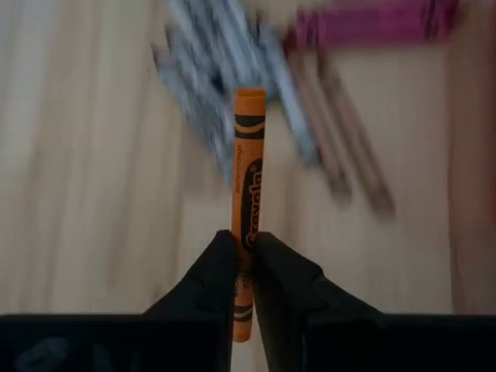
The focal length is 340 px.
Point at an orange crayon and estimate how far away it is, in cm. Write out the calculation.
Location: (246, 196)
Endpoints: (242, 342), (250, 89)
Apparent size = √((250 − 242)² + (342 − 89)²) = 253 px
True size ≈ 7.8 cm
Depth = focal length × true size ÷ apparent size = 340 × 7.8 ÷ 253 = 10.5 cm
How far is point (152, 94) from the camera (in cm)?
19.6
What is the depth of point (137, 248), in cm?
18.1
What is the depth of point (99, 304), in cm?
17.9
